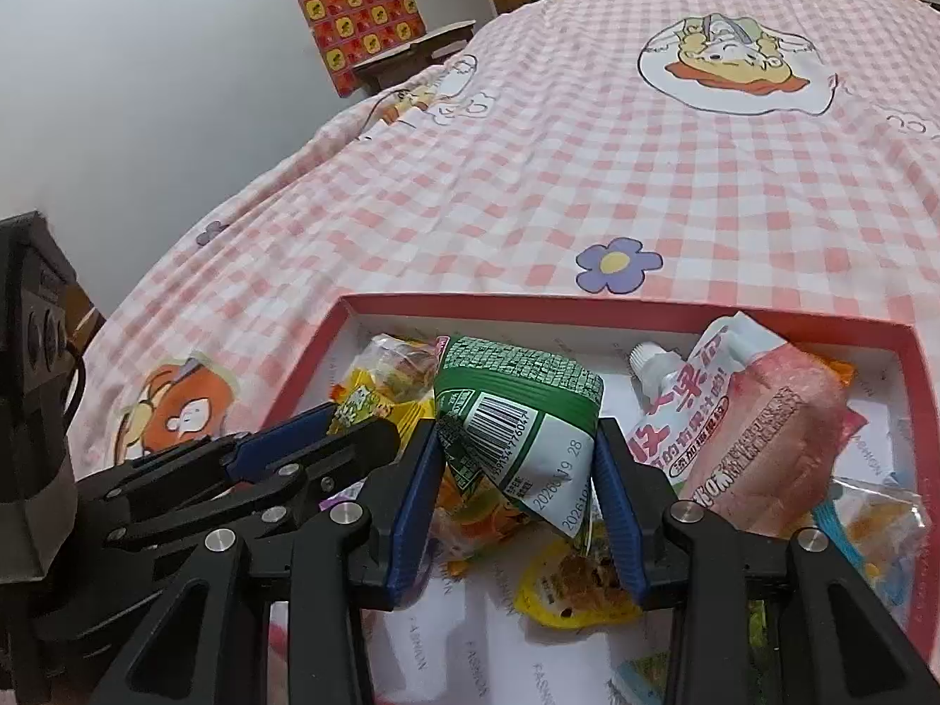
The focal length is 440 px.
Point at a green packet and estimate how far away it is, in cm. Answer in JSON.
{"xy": [517, 412], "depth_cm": 10.3}
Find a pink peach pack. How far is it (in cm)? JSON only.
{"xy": [744, 435], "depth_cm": 9.3}
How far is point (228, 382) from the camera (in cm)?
25.9
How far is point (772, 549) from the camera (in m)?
0.07
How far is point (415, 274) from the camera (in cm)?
27.8
